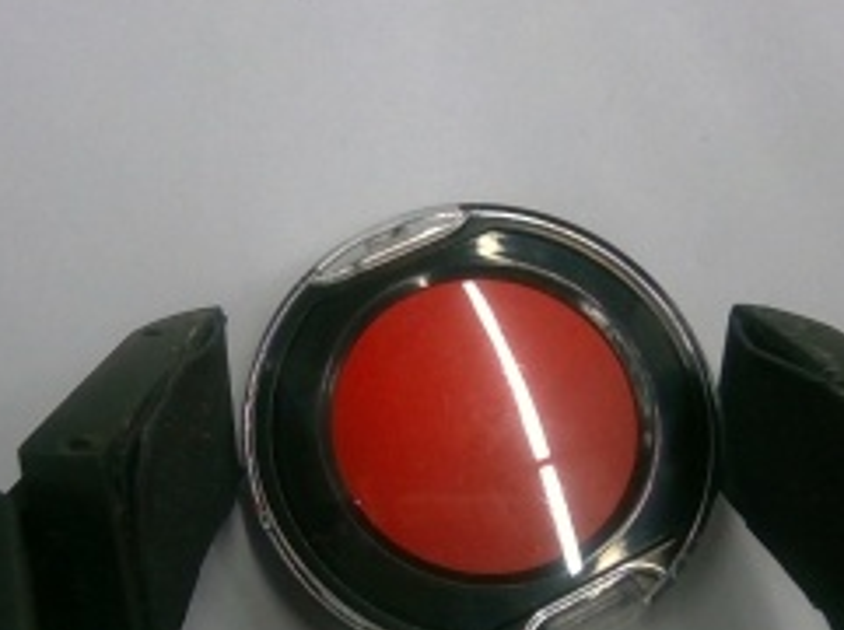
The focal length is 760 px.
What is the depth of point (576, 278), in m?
0.095
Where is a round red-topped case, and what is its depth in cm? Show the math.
Location: (485, 432)
Edges: (243, 435), (712, 435)
Apparent size = 712 - 243 = 469 px
Actual size ≈ 5.5 cm
Distance = focal length * actual size / apparent size = 760 * 5.5 / 469 = 8.9 cm
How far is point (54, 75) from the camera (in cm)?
12.4
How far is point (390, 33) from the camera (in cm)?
12.9
